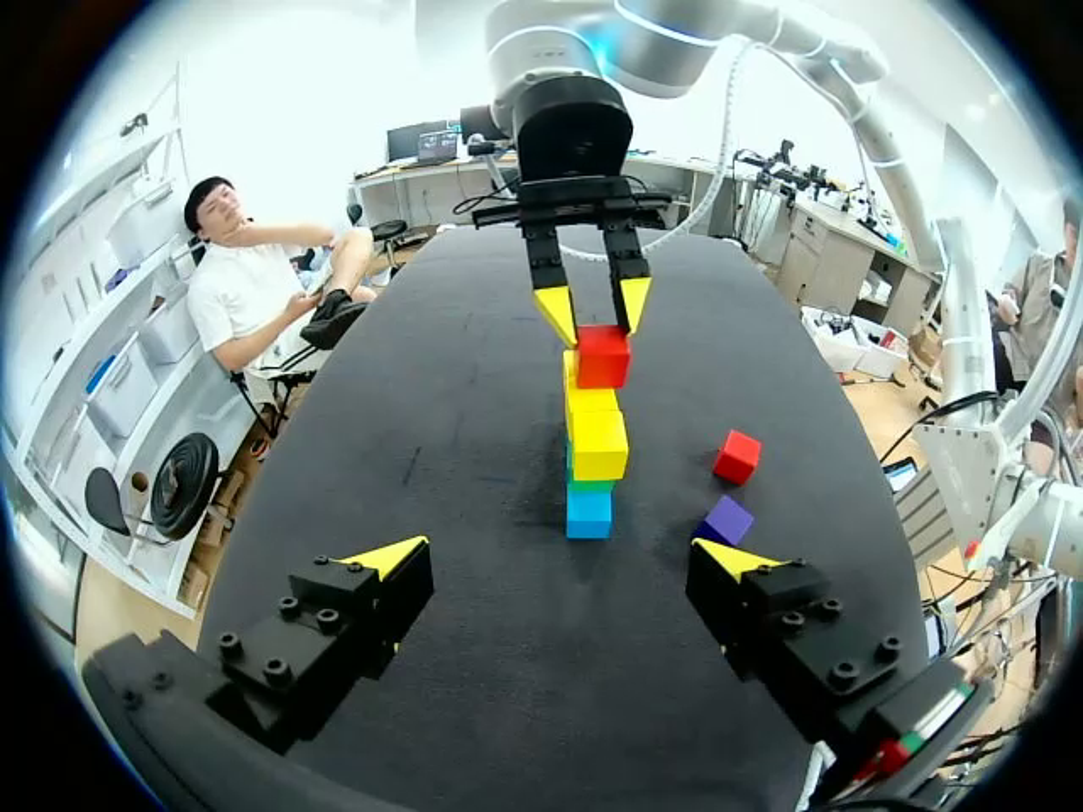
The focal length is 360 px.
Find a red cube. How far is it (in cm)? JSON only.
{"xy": [603, 345], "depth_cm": 20.9}
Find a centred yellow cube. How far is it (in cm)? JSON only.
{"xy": [599, 438], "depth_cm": 20.1}
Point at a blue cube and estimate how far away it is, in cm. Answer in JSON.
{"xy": [588, 506], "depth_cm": 23.4}
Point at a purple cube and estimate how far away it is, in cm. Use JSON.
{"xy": [728, 523], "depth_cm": 22.4}
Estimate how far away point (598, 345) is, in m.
0.209
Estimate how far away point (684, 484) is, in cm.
28.1
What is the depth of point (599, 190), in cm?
20.1
